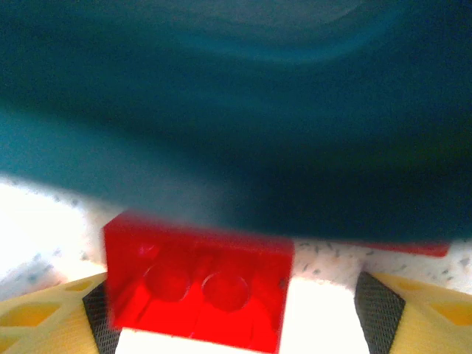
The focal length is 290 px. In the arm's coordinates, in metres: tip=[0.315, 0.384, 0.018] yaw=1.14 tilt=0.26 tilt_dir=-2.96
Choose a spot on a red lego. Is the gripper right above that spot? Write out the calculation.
Red lego: pixel (199, 286)
Where the gripper would land: (241, 287)
Offset right in the image ≈ -0.008 m
Offset up in the image ≈ 0.011 m
Image right, in the arm's axes = (cos(yaw), sin(yaw)) = (cos(1.14), sin(1.14)) = (0.418, 0.909)
Image up, in the arm's axes = (-sin(yaw), cos(yaw)) = (-0.909, 0.418)
Move = offset right × image right + offset up × image up = -0.008 × (0.418, 0.909) + 0.011 × (-0.909, 0.418) = (-0.013, -0.003) m
New position = tip + move = (0.315, 0.384) + (-0.013, -0.003) = (0.302, 0.381) m
Distance to move = √((-0.013)² + (-0.003)²) = 0.013 m
Lined up (within 0.02 m)? 0.013 < 0.02, so yes
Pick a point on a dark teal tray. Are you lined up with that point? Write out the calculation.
Dark teal tray: pixel (236, 110)
Where the gripper would land: (241, 287)
Offset right in the image ≈ -0.002 m
Offset up in the image ≈ 0.054 m
Image right, in the arm's axes = (cos(yaw), sin(yaw)) = (cos(1.14), sin(1.14)) = (0.418, 0.909)
Image up, in the arm's axes = (-sin(yaw), cos(yaw)) = (-0.909, 0.418)
Move = offset right × image right + offset up × image up = -0.002 × (0.418, 0.909) + 0.054 × (-0.909, 0.418) = (-0.050, 0.021) m
New position = tip + move = (0.315, 0.384) + (-0.050, 0.021) = (0.265, 0.405) m
Distance to move = √((-0.050)² + 0.021²) = 0.054 m
Lined up (within 0.02 m)? 0.054 ≥ 0.02, so no
